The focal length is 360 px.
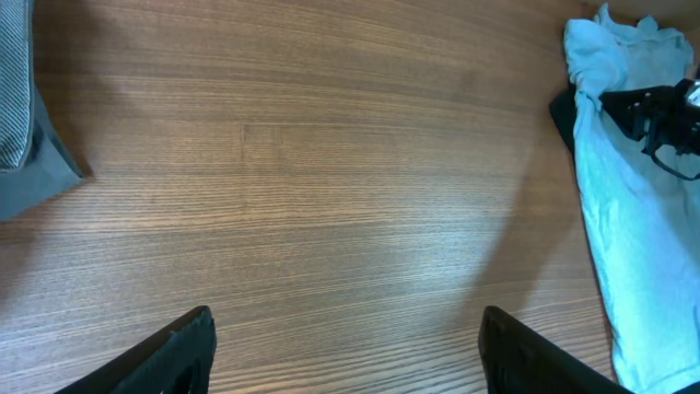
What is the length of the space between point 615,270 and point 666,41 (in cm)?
52.2

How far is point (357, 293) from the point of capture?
1.156 ft

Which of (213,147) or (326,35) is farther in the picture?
(326,35)

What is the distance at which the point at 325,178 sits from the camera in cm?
36.4

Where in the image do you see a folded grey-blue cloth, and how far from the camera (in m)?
(22, 130), 0.236 m

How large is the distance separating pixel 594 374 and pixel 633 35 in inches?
32.70

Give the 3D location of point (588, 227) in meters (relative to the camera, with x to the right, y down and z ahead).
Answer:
(0.346, 0.042, 0.512)

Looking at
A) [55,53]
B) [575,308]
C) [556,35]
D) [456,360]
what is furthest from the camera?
[556,35]

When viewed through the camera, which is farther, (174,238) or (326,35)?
(326,35)

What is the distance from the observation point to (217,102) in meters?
0.335

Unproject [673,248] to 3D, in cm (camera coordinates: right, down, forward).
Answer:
(52.1, 8.2, 56.8)

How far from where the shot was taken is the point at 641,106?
492 millimetres

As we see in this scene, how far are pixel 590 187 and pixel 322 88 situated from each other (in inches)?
16.64

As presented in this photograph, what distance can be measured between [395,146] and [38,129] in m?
0.314

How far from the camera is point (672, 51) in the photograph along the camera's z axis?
699 mm

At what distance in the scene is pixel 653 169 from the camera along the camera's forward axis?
0.591 meters

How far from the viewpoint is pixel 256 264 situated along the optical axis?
12.59 inches

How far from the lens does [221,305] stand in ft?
0.988
